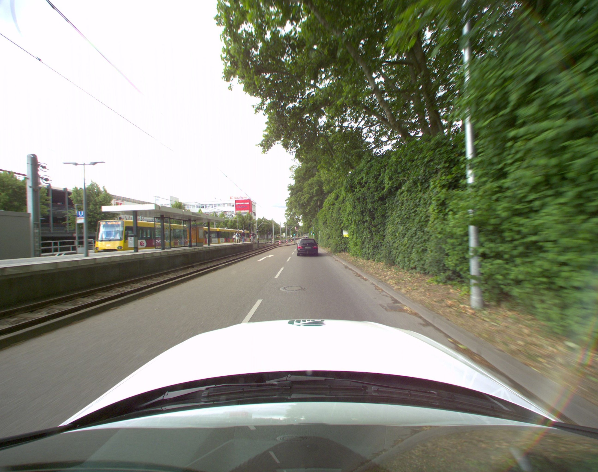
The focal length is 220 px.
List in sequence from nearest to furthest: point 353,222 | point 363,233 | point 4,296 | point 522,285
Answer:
point 522,285
point 4,296
point 363,233
point 353,222

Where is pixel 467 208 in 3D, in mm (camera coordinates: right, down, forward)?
(2454, -378, 3333)

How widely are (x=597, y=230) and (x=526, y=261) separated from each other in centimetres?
102

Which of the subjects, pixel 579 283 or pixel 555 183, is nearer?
pixel 579 283

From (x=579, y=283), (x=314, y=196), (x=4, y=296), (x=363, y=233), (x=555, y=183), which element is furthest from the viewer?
(x=314, y=196)

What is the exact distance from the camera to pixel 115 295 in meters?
7.22

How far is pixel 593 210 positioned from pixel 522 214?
2.56 ft

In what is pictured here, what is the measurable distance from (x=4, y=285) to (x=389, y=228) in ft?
39.5

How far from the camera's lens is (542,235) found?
2549 mm

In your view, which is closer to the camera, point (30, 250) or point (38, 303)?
point (38, 303)

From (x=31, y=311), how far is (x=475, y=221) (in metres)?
9.99

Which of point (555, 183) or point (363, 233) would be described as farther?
point (363, 233)

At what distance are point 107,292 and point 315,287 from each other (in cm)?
701

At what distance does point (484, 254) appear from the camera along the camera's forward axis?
4057 millimetres

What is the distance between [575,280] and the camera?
2255 millimetres

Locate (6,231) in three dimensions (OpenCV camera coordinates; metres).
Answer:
(-15.61, -0.14, 11.79)

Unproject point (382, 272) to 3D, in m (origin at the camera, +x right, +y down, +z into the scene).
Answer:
(2.90, 1.37, 8.20)

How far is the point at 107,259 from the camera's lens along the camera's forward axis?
855cm

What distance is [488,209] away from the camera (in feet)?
11.0

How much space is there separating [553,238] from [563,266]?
422 millimetres

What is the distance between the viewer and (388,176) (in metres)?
8.24

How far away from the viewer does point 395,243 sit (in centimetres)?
836

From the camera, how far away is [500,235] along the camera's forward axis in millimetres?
3787
